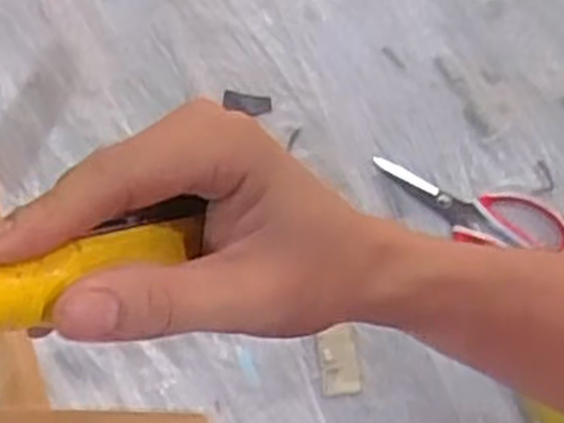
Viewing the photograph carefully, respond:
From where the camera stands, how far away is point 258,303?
0.280 m

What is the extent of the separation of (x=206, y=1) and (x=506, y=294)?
61.7cm

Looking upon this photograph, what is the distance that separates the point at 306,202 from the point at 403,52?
618 millimetres

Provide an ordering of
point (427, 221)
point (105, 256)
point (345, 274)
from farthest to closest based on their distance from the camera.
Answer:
1. point (427, 221)
2. point (345, 274)
3. point (105, 256)

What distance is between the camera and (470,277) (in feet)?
1.142

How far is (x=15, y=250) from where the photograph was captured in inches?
9.75

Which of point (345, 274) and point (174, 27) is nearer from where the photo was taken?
point (345, 274)

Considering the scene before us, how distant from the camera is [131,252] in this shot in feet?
0.917

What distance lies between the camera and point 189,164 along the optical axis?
0.894 ft

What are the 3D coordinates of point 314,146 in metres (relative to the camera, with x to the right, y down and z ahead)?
(0.031, -0.061, 0.851)

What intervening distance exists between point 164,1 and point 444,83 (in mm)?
290

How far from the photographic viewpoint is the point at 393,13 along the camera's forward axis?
2.916 feet

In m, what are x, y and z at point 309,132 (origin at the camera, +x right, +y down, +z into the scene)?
(0.026, -0.075, 0.852)

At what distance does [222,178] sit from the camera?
27.8cm

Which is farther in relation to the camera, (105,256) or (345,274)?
(345,274)

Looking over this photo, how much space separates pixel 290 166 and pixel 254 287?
0.043 m

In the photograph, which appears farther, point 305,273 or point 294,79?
point 294,79

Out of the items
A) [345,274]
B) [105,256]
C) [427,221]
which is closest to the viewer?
[105,256]

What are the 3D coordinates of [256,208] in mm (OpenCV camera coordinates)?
(-8, -1, 284)

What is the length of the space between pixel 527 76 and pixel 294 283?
0.660 metres

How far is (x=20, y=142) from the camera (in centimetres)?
84.4

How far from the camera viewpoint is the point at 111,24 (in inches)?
34.58

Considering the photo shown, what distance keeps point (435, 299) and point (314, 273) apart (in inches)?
2.69
